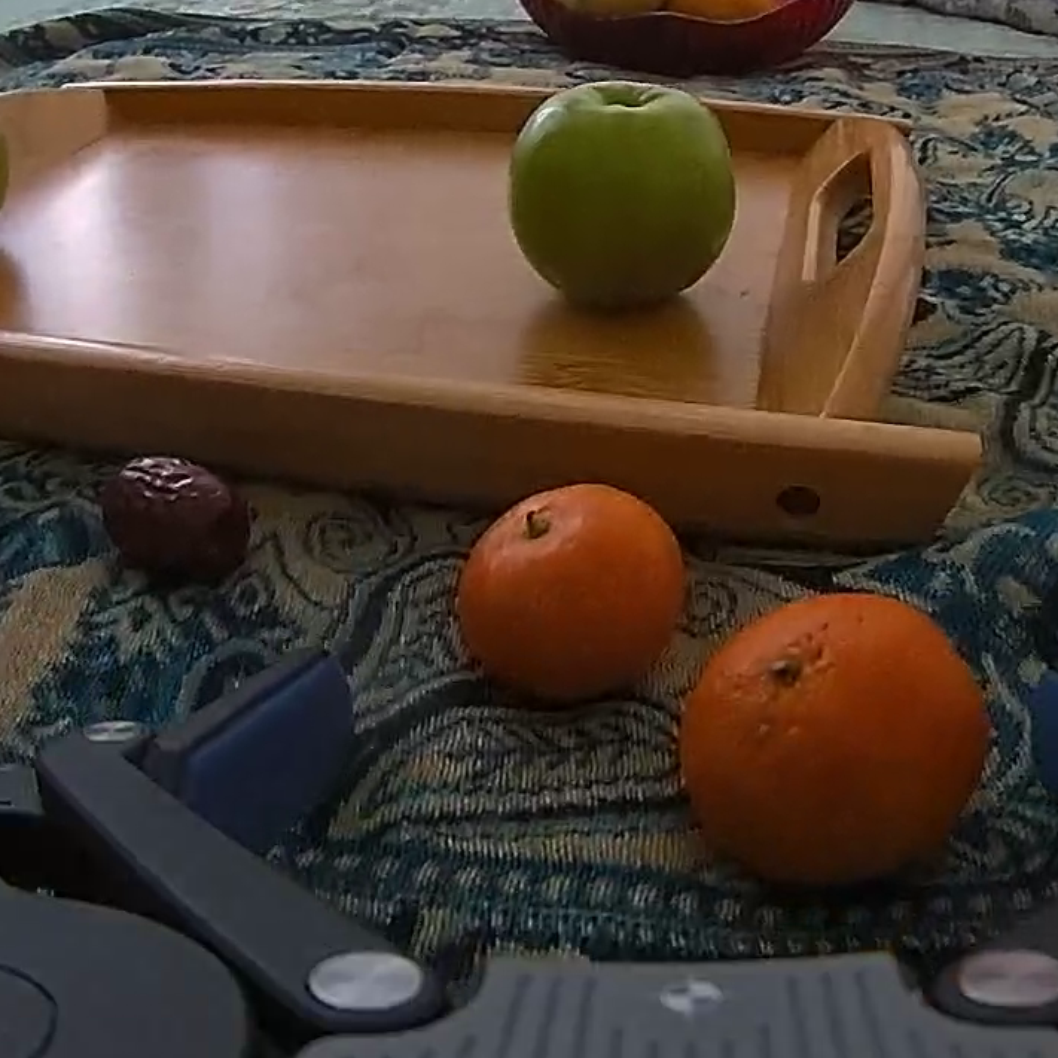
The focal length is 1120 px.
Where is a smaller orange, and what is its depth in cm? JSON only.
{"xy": [572, 590], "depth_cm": 16.3}
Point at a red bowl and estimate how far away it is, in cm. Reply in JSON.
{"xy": [688, 21], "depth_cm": 57.9}
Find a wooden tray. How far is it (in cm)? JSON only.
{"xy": [264, 401], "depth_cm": 20.5}
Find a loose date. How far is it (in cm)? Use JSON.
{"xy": [174, 515], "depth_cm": 18.1}
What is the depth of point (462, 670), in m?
0.171
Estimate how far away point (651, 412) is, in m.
0.199
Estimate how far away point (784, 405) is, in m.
0.228
